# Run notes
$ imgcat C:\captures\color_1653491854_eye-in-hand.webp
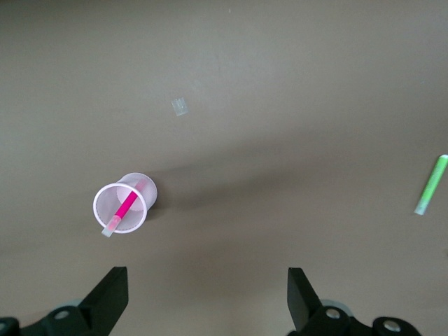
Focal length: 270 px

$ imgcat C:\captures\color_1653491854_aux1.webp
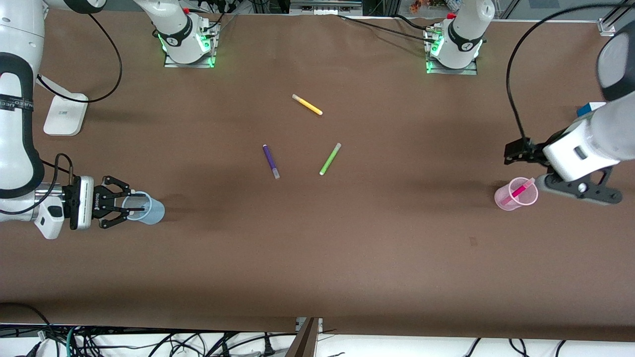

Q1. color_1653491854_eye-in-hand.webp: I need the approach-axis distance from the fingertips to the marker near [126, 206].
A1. Approximately 32.3 centimeters.

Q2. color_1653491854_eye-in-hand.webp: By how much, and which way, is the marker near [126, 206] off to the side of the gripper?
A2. Left 17.1 centimeters.

